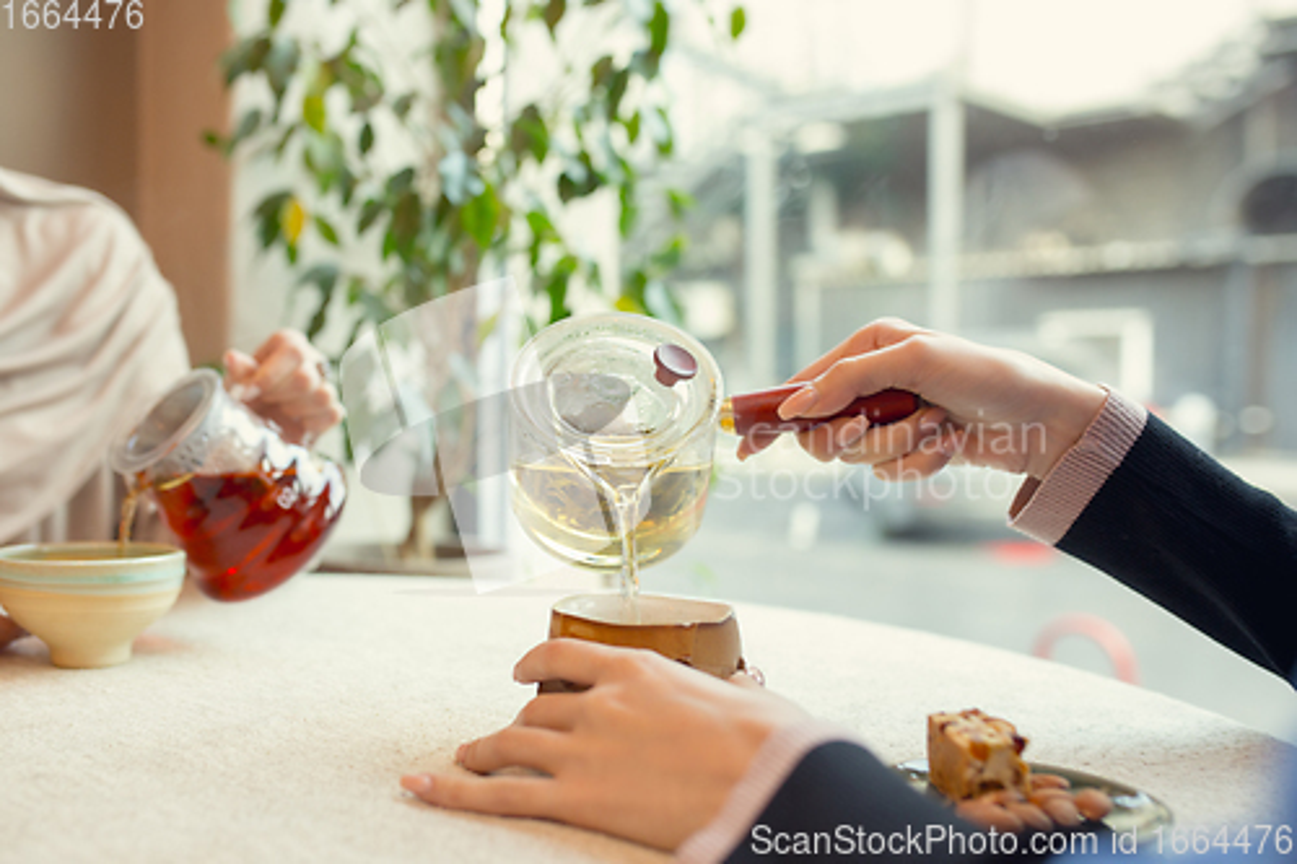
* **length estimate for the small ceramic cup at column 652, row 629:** 81 mm.
